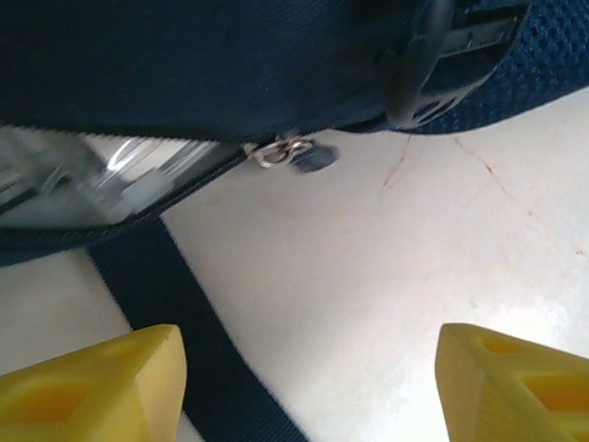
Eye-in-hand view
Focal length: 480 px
Carrying the buckle @ column 461, row 0 to the strap @ column 190, row 315 means a horizontal move to the left in the frame.
Pushing the strap @ column 190, row 315 to the buckle @ column 461, row 0 moves it, in depth from the camera, closer
Sliding the buckle @ column 461, row 0 over to the strap @ column 190, row 315 would move it in the image in this vertical direction: down.
